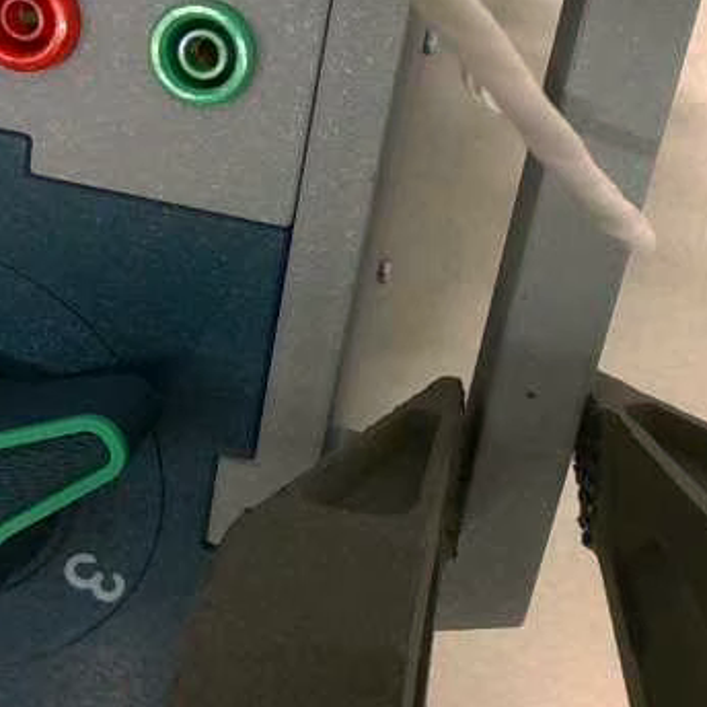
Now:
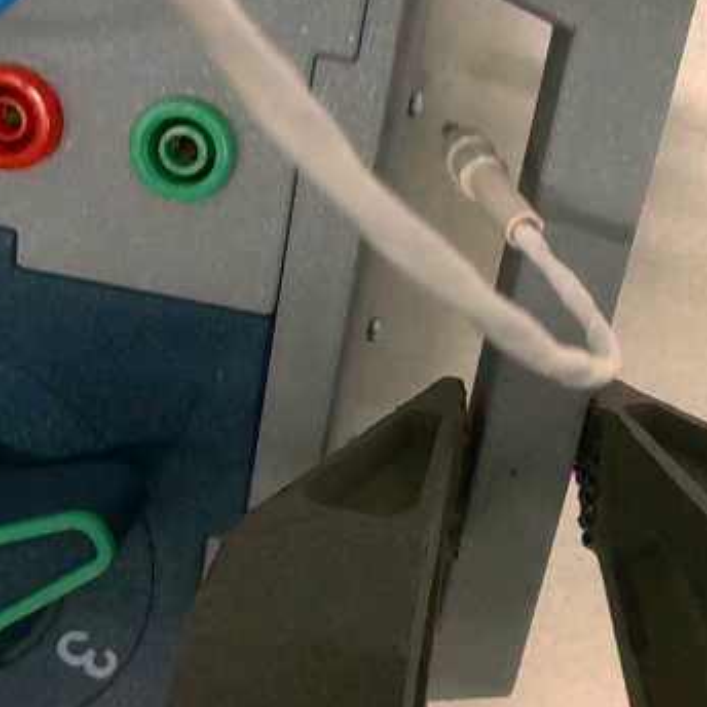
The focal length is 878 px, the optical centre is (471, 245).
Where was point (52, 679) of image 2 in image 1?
[59, 601]
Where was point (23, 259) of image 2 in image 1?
[37, 166]
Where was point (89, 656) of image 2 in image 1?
[97, 579]
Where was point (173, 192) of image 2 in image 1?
[191, 97]
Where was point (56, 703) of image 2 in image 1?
[63, 626]
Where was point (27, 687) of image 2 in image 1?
[34, 608]
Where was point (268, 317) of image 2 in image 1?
[285, 230]
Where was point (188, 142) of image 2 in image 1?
[208, 46]
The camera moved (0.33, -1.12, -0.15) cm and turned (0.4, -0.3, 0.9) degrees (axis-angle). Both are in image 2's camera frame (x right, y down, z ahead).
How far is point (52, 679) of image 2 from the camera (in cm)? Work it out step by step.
Match in image 1: (59, 601)
Lens distortion: small
Corrected for the turn = (59, 601) rotated by (-0.4, 0.3, -0.9) degrees = (69, 614)
Disparity in y = 614 - 679 = -65 px
Pixels from centre = 614 - 245 = 369 px
Depth = (focal length · move down - pixels from centre · move ahead) / disparity = (878 · (-1.12) - 369 · (-0.15)) / (-65) = (-983.36 - (-55.35)) / (-65) = -928.01 / (-65) = 14.3 cm
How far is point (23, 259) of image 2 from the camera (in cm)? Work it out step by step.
Match in image 1: (37, 166)
Lens distortion: small
Corrected for the turn = (37, 166) rotated by (-0.4, 0.3, -0.9) degrees = (42, 179)
Disparity in y = 179 - 259 = -80 px
Pixels from centre = 179 - 245 = -66 px
Depth = (focal length · move down - pixels from centre · move ahead) / disparity = (878 · (-1.12) - (-66) · (-0.15)) / (-80) = (-983.36 - 9.9) / (-80) = -993.26 / (-80) = 12.4 cm
